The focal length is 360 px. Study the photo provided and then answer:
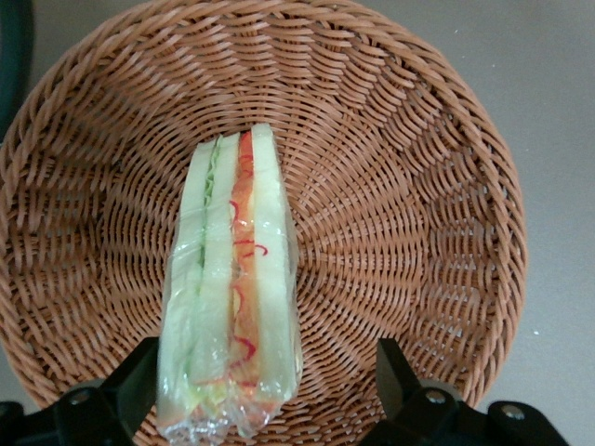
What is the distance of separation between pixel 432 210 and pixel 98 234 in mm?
215

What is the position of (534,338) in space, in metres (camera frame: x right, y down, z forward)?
(0.168, 0.080, 0.257)

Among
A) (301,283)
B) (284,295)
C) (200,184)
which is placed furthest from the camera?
(301,283)

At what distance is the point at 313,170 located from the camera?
226 millimetres

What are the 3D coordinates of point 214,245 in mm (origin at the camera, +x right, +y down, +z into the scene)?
(-37, 8, 156)

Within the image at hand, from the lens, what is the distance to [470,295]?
0.208 m

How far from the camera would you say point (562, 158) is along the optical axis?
24.2cm

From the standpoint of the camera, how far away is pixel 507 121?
239 millimetres

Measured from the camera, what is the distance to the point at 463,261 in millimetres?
212

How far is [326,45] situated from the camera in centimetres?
19.4

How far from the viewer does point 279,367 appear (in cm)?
12.9

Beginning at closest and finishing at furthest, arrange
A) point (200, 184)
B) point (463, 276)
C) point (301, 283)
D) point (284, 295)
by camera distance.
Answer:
point (284, 295) → point (200, 184) → point (463, 276) → point (301, 283)

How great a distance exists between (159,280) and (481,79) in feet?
0.817

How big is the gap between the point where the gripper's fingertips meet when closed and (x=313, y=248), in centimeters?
8.0

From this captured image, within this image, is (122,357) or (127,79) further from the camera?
(122,357)

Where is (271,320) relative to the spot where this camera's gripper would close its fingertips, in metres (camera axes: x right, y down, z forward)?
(0.002, -0.017, -0.027)

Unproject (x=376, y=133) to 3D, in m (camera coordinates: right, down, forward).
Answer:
(0.048, -0.060, 0.227)

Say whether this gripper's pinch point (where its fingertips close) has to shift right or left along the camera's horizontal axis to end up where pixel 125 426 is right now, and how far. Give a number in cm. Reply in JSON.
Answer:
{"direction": "left", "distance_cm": 4.3}

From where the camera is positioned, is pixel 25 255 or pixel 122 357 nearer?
pixel 25 255

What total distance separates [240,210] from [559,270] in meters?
0.229

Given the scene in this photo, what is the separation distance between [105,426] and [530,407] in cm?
11.0

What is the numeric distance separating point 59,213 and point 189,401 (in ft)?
0.509

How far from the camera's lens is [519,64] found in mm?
235

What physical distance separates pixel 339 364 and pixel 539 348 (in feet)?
0.480

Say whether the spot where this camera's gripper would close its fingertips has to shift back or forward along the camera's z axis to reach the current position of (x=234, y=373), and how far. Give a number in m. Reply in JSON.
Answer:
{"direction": "back", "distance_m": 0.039}

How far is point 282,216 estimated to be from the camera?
6.62 inches
